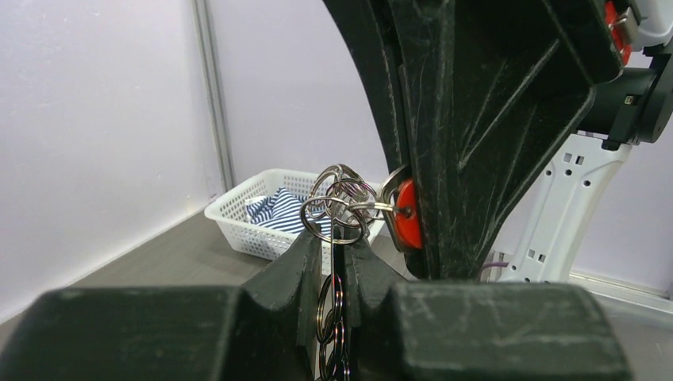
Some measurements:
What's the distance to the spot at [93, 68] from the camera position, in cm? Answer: Somewhere near 64.5 cm.
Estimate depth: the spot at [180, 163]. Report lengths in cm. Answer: Around 85.8 cm.
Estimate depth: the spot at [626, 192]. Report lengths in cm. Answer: The spot at [626, 192] sits about 56.9 cm away.
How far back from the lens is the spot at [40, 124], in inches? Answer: About 23.2 in.
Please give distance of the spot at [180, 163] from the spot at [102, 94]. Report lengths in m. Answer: 0.235 m or so.
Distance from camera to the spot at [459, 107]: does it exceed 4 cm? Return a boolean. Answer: True
